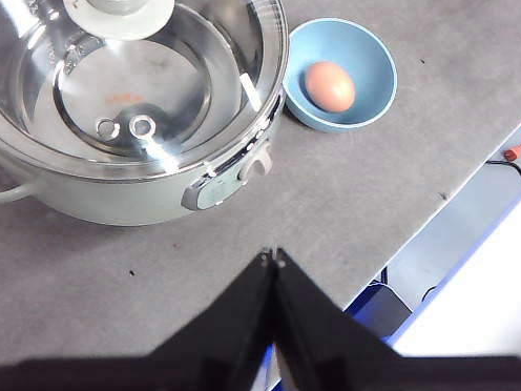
How wide must the gripper open to fit around the brown egg? Tell me briefly.
That'd be about 50 millimeters.
Looking at this photo, is the lid or the blue bowl farther from where the picture was taken? Tell me briefly.
Probably the blue bowl.
I want to know how far the brown egg is from the camera. Tell me briefly.
The camera is 482 millimeters from the brown egg.
